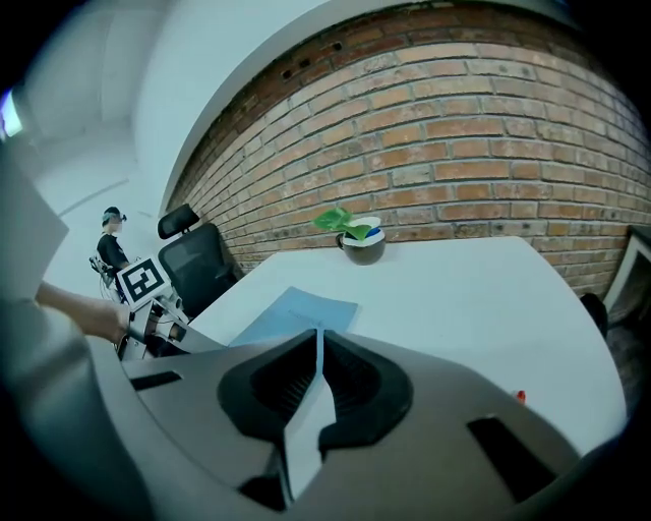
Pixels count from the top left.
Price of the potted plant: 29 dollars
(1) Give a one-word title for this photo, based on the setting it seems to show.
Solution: Workspace
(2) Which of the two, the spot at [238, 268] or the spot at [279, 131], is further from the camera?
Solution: Checking the spot at [238, 268] against the spot at [279, 131], the farther from the camera turns out to be the spot at [238, 268].
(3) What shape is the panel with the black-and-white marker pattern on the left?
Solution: Roughly square
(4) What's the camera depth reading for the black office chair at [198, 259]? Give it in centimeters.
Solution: The camera is separated from the black office chair at [198, 259] by 91.0 cm.
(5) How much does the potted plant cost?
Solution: The potted plant costs 29 dollars.
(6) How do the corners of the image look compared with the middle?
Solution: Dark, nearly black
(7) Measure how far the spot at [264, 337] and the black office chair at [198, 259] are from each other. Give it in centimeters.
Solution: Between the spot at [264, 337] and the black office chair at [198, 259], the distance is 103.9 cm.
